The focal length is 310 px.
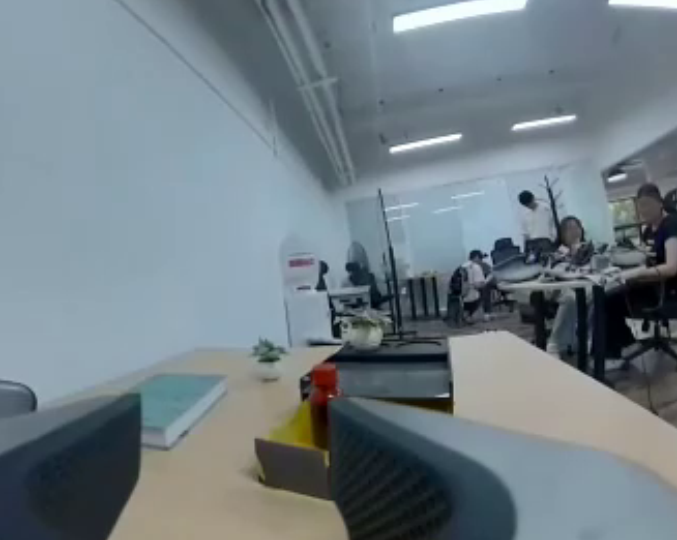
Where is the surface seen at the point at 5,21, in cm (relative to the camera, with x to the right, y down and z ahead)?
(-79.9, -66.5, 34.6)

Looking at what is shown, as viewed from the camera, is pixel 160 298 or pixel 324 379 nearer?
pixel 324 379

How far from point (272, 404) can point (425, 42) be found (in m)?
4.790

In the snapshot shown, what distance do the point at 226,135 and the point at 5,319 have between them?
169.0 centimetres

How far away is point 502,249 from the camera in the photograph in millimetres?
5212

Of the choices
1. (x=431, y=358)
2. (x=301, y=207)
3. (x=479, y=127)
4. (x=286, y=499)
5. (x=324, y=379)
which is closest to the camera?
(x=286, y=499)

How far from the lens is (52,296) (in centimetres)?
53.2

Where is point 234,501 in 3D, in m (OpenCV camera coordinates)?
(-0.091, 0.250, 0.281)

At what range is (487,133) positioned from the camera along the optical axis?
216.24 inches

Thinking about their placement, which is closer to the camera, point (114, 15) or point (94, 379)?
point (94, 379)

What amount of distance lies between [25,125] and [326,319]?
2.313 metres

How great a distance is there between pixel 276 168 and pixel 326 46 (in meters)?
2.005

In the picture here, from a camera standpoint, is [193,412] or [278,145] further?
[278,145]

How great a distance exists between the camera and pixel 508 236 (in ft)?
17.646

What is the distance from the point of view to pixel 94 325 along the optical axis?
655 mm

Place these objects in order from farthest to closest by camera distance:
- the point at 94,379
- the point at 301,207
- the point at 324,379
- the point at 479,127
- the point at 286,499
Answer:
the point at 479,127 > the point at 301,207 > the point at 94,379 > the point at 324,379 > the point at 286,499

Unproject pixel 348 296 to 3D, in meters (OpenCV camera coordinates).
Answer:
(0.130, 0.322, 3.864)

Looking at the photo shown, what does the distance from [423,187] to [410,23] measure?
3573 mm

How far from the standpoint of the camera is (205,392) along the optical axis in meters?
0.526

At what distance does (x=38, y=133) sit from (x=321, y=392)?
34.94 inches

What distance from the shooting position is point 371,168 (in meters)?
5.862

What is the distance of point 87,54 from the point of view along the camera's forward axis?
66.2 cm

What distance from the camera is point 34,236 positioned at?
490mm
